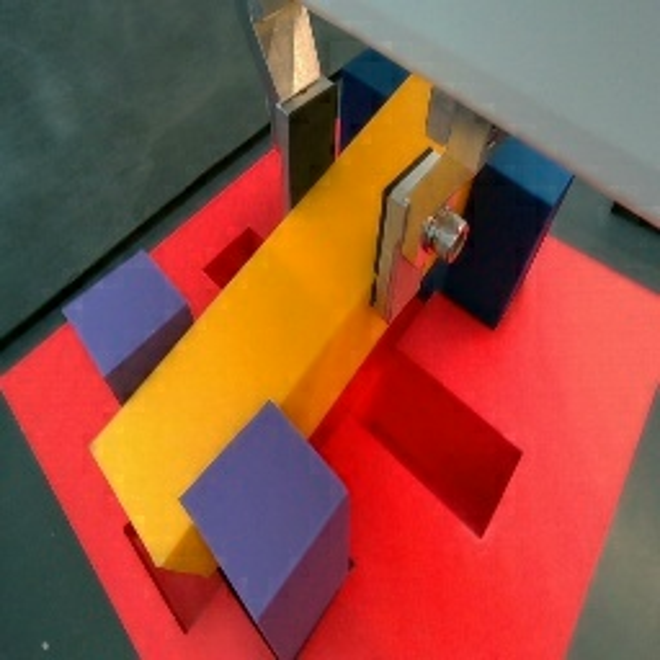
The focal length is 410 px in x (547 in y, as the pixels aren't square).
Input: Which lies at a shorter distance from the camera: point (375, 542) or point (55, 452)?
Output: point (375, 542)
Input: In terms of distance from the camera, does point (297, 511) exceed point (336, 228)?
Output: no
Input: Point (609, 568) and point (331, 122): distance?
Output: approximately 194 mm
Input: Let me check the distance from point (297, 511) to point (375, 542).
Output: approximately 60 mm
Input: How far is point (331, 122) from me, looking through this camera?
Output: approximately 140 mm
